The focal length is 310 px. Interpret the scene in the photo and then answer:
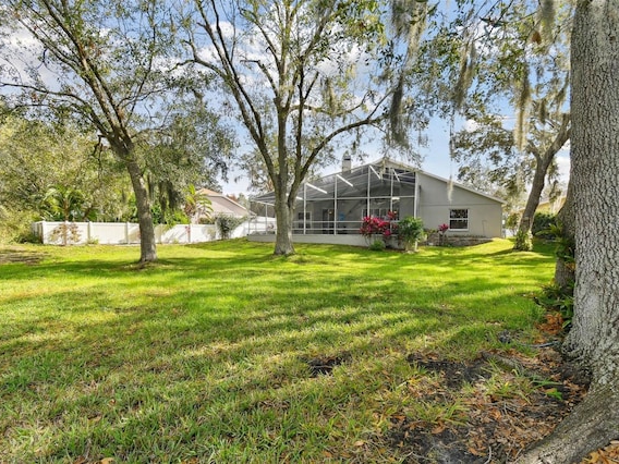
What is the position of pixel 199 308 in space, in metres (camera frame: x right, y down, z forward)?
(-1.54, 1.09, 4.39)

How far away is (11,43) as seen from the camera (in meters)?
7.16

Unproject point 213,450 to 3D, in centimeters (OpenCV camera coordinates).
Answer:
(-51, 117, 166)

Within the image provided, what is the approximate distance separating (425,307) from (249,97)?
8952mm

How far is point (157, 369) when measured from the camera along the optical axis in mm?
2583

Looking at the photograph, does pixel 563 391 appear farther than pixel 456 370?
No

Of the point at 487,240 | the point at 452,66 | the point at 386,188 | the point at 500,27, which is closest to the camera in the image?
the point at 500,27

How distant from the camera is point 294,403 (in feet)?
6.81

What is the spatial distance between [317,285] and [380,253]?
7.82 meters

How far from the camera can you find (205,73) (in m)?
9.06

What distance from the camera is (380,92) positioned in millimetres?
9594

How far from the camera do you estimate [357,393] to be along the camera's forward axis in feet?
7.17

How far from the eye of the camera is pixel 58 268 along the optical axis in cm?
870

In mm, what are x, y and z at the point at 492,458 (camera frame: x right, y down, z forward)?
(937, 1160, 1561)

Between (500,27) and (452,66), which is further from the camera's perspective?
(452,66)

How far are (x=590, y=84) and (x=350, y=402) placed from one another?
2959mm

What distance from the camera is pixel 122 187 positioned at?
1487 centimetres

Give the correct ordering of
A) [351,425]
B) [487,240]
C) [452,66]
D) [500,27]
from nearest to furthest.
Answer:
[351,425] → [500,27] → [452,66] → [487,240]

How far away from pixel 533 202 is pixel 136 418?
1684 centimetres

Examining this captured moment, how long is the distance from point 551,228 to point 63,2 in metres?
9.94

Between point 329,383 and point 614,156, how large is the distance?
268 cm

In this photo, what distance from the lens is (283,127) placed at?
35.0 ft

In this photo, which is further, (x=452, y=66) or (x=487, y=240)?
(x=487, y=240)
